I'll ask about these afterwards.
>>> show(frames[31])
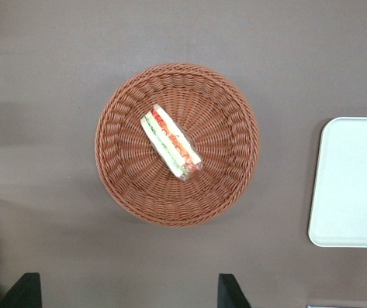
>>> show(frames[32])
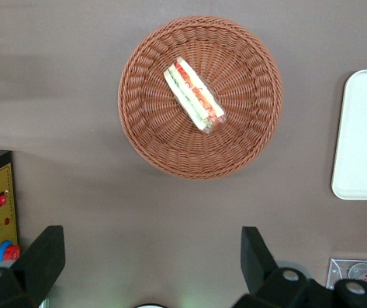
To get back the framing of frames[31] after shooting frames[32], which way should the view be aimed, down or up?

up

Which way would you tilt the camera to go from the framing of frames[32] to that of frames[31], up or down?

up

